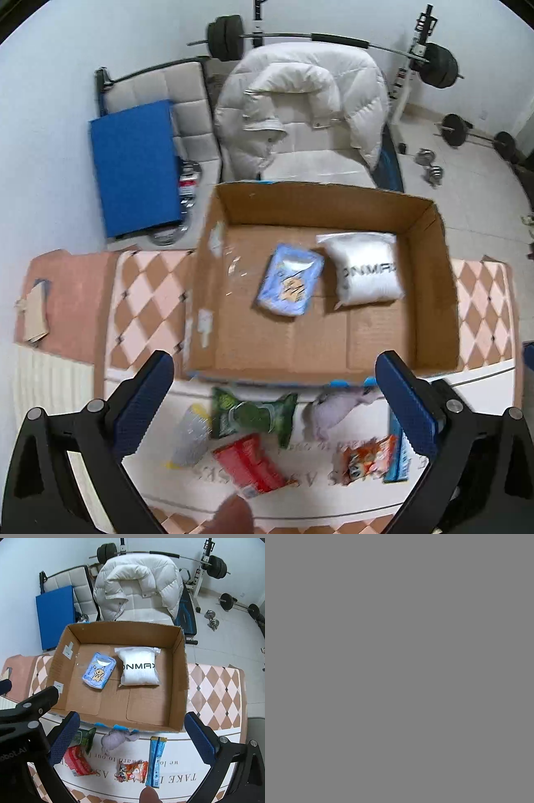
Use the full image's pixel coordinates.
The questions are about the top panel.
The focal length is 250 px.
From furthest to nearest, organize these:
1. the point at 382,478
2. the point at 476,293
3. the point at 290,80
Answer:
the point at 290,80, the point at 476,293, the point at 382,478

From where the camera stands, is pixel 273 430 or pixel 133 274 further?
pixel 133 274

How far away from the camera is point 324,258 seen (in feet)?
1.32

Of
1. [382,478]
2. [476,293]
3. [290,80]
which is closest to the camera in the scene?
[382,478]

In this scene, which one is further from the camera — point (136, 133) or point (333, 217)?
point (136, 133)

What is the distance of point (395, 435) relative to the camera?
0.977ft

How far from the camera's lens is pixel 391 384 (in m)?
0.11

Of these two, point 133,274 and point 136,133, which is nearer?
point 133,274

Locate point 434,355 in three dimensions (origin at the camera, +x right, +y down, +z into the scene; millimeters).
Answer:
(236, 123, 288)

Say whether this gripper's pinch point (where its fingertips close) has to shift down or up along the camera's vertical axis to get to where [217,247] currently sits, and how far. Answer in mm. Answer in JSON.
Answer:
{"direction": "up", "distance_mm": 70}

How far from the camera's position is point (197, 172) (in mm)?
838

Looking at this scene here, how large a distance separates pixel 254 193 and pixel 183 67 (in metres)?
0.64

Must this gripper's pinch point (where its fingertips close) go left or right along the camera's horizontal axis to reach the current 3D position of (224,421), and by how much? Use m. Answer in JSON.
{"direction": "left", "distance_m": 0.064}

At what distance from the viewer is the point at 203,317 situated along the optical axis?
32.1 cm

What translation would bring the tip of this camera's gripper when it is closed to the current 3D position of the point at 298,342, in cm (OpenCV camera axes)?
(4.2, 7.1, 23.2)

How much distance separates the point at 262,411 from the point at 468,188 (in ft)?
6.55

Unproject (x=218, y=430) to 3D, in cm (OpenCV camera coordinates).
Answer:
(-7.1, 22.7, 30.0)

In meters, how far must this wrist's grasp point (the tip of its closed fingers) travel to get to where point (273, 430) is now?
0.23

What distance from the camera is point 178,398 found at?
0.34 m

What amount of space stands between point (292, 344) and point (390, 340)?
0.16 meters

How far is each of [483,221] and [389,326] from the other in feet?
5.46

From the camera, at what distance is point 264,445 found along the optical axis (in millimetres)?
310

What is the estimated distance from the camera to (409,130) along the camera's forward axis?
155.5 centimetres

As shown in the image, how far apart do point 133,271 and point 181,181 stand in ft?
1.60

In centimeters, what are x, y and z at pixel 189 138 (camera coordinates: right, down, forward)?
(-28.8, -47.5, 82.8)

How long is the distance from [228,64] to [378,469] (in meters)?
1.96

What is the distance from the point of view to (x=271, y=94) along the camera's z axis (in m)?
0.65
